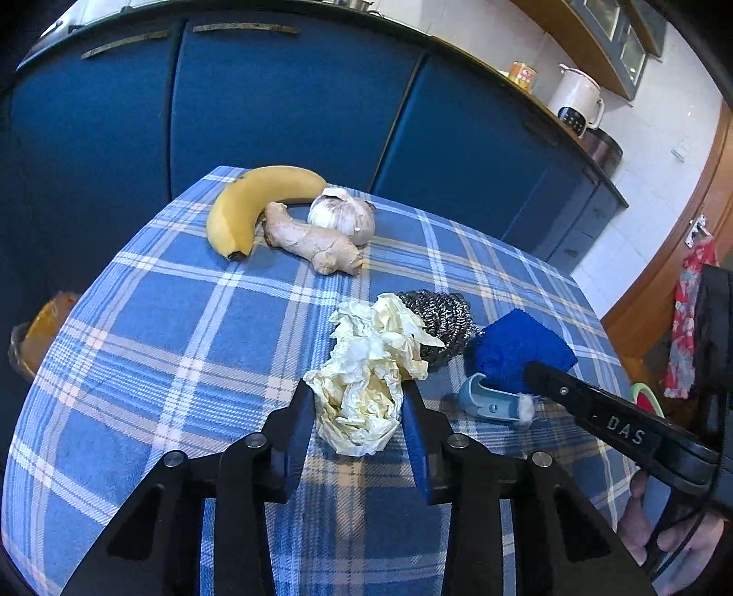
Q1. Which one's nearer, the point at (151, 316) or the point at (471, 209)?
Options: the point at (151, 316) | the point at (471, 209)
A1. the point at (151, 316)

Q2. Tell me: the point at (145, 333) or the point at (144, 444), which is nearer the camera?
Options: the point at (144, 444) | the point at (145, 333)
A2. the point at (144, 444)

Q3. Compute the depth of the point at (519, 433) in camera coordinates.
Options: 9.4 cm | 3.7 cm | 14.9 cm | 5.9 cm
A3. 14.9 cm

